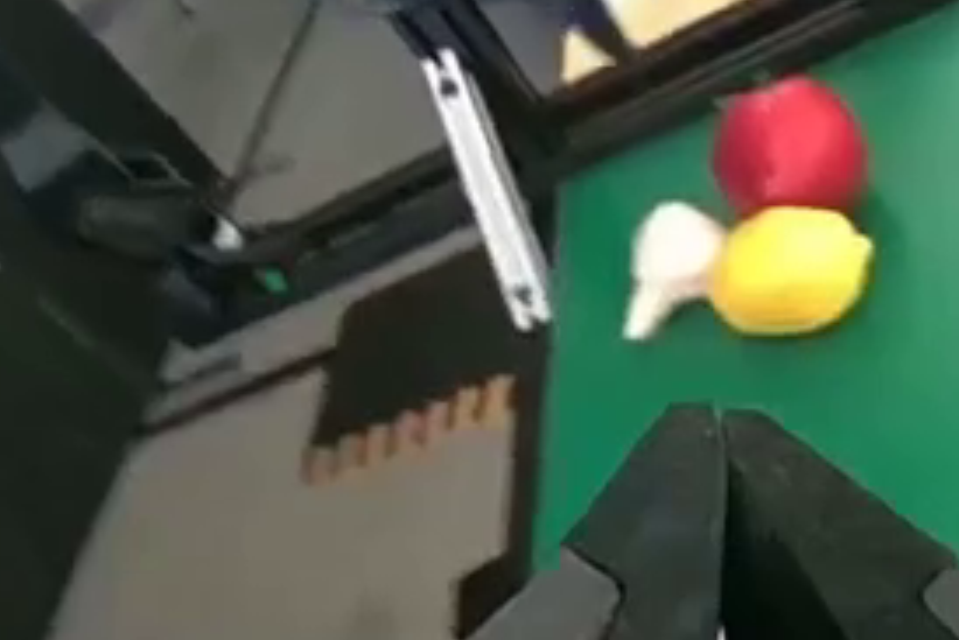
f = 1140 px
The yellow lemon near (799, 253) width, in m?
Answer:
My estimate is 0.061 m.
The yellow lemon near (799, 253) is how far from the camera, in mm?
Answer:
About 455 mm from the camera.
